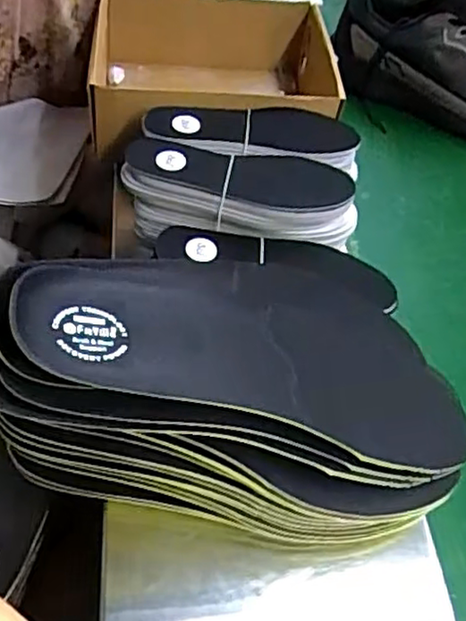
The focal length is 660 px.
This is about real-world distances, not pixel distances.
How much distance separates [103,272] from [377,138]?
570mm

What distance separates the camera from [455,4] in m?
0.81

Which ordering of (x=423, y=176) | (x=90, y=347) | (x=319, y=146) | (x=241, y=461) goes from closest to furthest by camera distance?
(x=90, y=347), (x=241, y=461), (x=319, y=146), (x=423, y=176)

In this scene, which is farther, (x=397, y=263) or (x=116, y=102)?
(x=397, y=263)

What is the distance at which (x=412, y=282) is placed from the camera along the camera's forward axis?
0.71 metres

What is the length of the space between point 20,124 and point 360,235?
72.0 cm

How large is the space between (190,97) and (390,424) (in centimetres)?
41.1

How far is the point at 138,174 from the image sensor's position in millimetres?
606

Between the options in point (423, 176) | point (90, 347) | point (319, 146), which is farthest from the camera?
point (423, 176)

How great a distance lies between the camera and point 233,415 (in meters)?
0.37

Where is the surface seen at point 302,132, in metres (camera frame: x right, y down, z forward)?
(0.070, -0.179, 0.660)

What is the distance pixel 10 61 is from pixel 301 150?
2.156 feet

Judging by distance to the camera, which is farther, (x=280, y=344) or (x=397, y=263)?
(x=397, y=263)

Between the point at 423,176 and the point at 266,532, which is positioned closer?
the point at 266,532

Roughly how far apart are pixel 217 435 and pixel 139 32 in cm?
63.7

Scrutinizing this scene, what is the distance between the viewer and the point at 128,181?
0.61 m

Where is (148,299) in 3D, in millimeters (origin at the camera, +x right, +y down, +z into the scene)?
(-50, -6, 390)

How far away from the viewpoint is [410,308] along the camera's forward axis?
692mm

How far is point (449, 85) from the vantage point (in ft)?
2.86

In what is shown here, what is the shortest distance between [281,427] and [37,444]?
0.519 feet

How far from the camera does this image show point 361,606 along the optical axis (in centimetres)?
49.9

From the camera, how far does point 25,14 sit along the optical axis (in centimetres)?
102.1

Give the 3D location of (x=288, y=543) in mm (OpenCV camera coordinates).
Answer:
(39, 168, 495)
